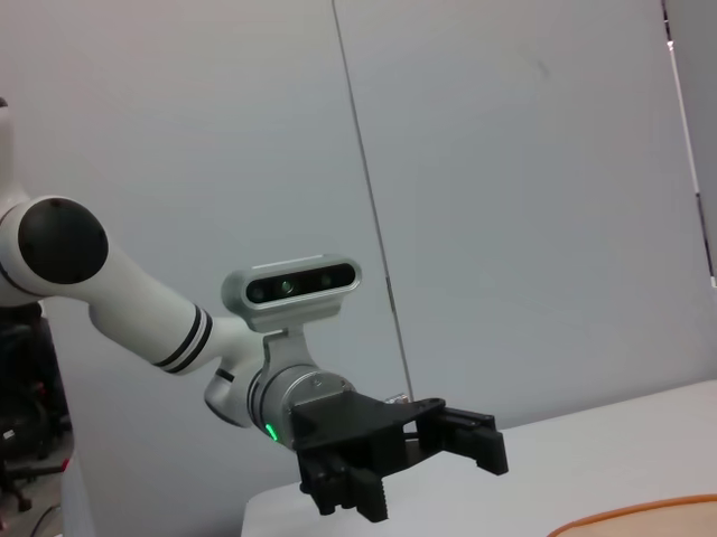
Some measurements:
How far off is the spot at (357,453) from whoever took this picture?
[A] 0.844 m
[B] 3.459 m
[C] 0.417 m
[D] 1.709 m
[C]
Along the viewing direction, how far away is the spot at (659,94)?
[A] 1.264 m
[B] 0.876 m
[B]
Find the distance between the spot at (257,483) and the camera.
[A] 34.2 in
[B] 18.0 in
[A]
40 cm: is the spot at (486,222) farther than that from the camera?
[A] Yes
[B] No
[A]
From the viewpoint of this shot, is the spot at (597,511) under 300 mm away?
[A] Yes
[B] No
[B]
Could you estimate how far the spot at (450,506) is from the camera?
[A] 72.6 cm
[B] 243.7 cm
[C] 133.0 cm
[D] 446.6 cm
[A]
